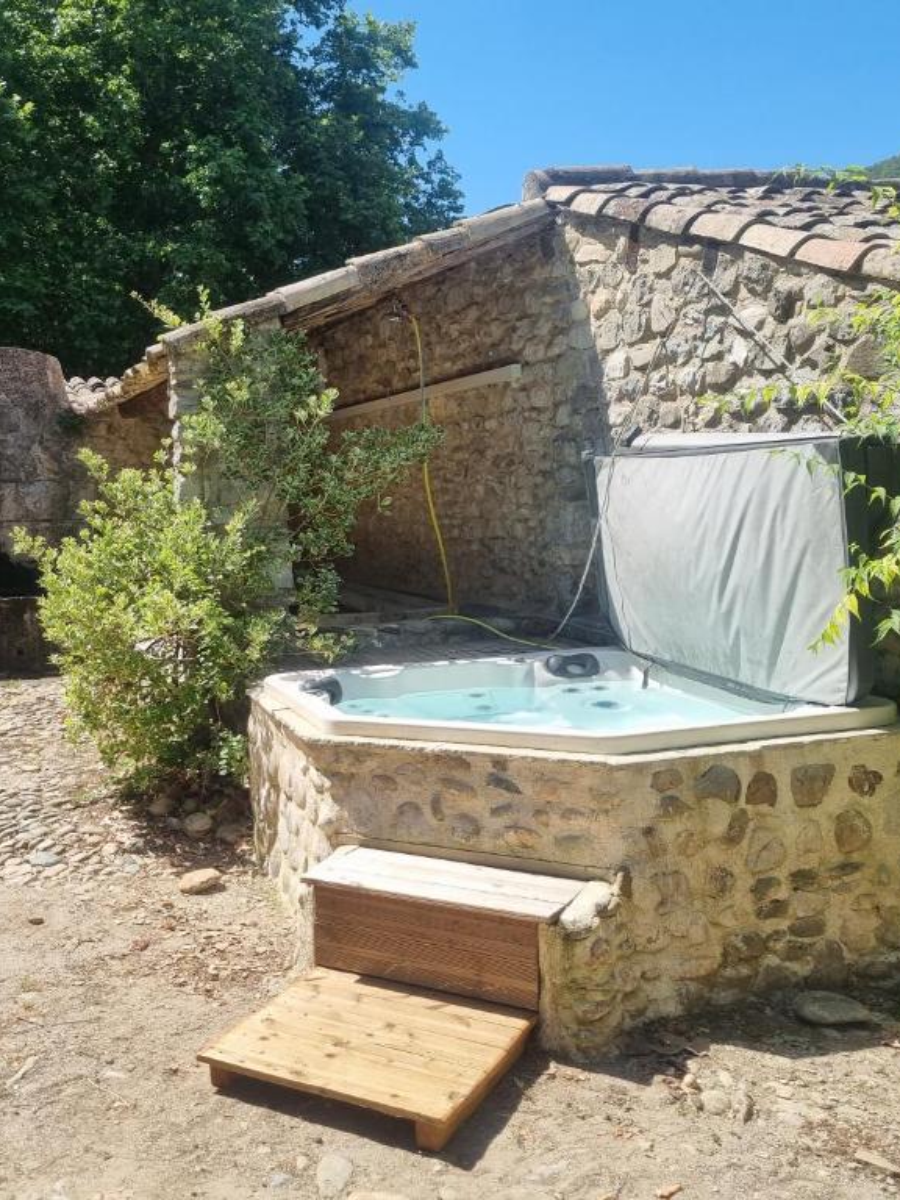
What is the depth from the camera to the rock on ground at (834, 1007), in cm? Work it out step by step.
Edges: (793, 1010), (870, 1010)
Real size parallel to the image plane ≈ 25.2 cm
Size in pixels = 870 − 793 = 77 px
Focal length ≈ 1070 px
Distance from the camera = focal length × real size ÷ size in pixels = 1070 × 25.2 ÷ 77 = 350.2 cm
